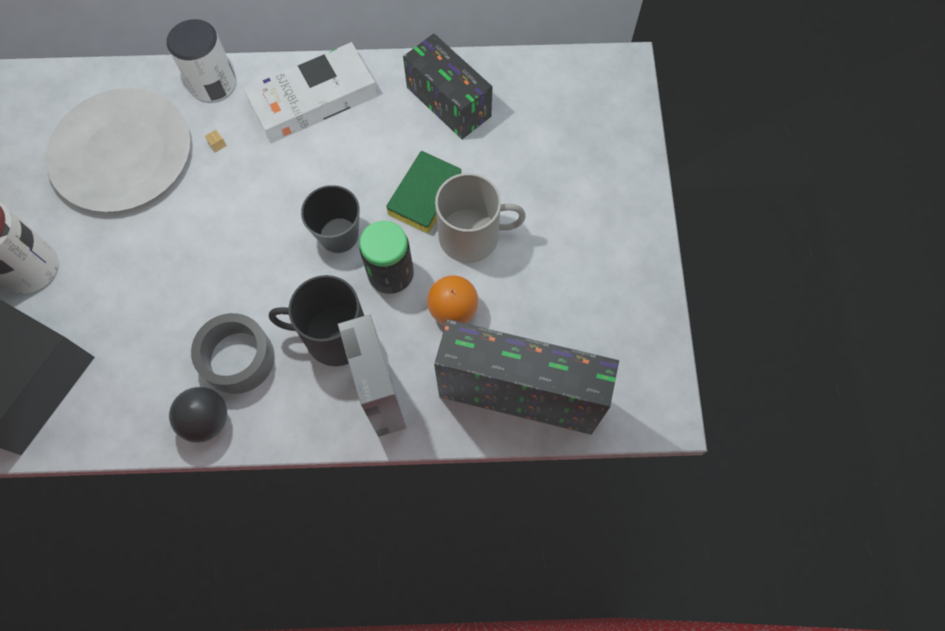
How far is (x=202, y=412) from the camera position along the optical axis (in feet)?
3.336

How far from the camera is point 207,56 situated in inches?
46.00

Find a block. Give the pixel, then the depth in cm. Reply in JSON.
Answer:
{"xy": [215, 140], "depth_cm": 121.2}

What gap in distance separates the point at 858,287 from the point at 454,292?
58.23 inches

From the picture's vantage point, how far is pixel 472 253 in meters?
1.133

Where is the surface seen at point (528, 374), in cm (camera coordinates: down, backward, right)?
(6.9, -94.3, 6.6)

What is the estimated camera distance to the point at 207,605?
1842 millimetres

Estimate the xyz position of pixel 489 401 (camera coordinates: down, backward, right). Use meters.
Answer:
(0.113, -1.047, 0.022)

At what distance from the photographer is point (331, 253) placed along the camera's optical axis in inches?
46.07

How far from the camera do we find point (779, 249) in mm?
2156

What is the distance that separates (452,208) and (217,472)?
3.656 ft

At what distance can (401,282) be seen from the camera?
1117 millimetres

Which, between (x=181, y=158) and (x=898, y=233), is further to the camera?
(x=898, y=233)

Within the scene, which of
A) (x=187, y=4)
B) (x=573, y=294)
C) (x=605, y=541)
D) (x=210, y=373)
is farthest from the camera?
(x=605, y=541)

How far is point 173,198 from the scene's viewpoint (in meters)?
1.202

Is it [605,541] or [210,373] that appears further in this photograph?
[605,541]

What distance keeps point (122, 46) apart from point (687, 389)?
46.20 inches

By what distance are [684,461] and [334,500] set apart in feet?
2.816
